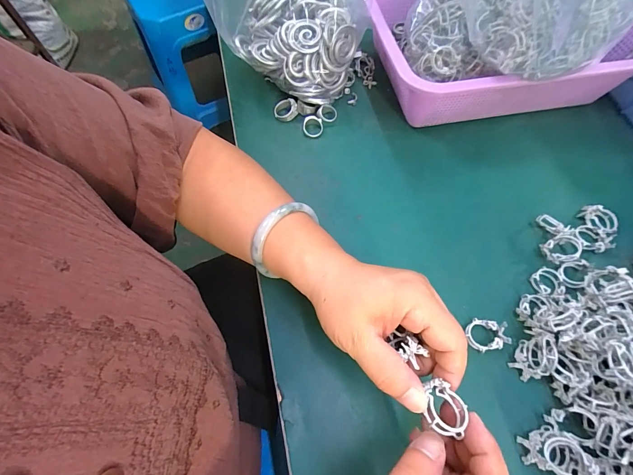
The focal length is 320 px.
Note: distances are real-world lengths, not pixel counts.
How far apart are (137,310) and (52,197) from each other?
0.247ft

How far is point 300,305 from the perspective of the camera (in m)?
0.288

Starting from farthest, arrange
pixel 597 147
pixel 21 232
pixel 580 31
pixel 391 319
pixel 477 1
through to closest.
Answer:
pixel 597 147
pixel 477 1
pixel 580 31
pixel 391 319
pixel 21 232

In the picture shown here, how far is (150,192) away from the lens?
250 millimetres

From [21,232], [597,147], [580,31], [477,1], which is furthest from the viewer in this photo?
[597,147]

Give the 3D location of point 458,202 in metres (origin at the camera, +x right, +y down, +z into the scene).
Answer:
(0.148, -0.036, 0.335)

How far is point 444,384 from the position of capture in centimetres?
19.6

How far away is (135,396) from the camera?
0.562 feet

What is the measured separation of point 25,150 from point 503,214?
0.381 metres

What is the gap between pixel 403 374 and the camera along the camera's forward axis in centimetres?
18.7

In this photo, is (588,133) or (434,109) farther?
(588,133)

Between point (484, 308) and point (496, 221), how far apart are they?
0.096 metres

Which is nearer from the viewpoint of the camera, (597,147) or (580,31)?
(580,31)

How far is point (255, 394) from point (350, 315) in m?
0.207

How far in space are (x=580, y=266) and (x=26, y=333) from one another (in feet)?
1.351

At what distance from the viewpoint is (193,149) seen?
0.285 m

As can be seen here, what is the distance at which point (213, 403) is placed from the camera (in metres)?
0.231

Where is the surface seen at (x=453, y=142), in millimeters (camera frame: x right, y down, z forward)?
(158, -110, 370)

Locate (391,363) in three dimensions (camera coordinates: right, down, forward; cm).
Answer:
(4.4, 7.4, 18.9)

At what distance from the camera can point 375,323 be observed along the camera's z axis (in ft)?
0.656

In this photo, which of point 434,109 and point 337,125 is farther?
point 337,125

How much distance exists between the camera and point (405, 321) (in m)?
0.201

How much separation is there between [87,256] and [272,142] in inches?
9.47
